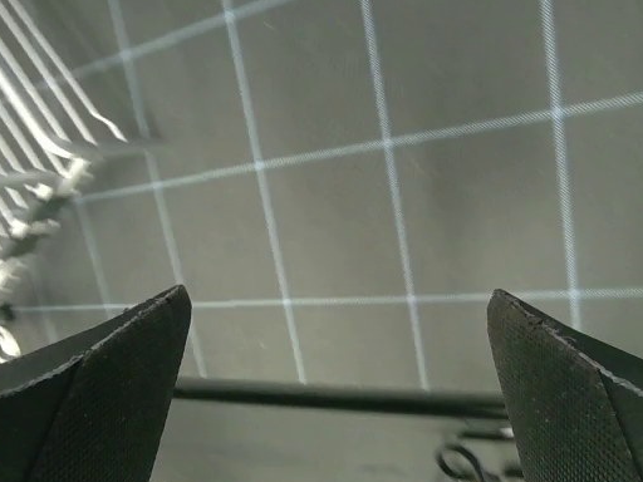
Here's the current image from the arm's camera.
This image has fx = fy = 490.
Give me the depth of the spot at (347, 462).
Approximately 39.9 cm.
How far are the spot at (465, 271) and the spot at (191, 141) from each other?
Just about 23.6 cm.
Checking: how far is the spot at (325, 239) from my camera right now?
About 36.2 cm from the camera.
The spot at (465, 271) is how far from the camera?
Roughly 31.9 cm from the viewpoint.
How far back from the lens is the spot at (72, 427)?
About 8.8 cm from the camera.
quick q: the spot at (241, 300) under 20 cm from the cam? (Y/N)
N
